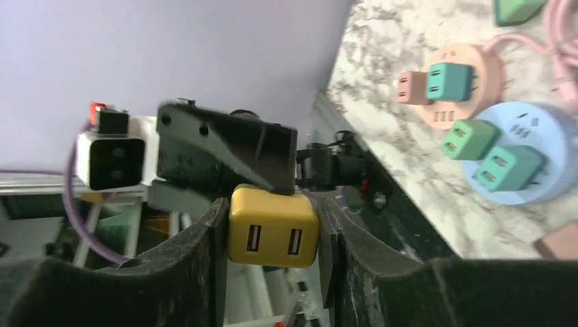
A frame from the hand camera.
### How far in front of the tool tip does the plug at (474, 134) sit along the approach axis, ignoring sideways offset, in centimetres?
12.9

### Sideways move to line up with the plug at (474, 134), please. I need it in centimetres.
19.3 right

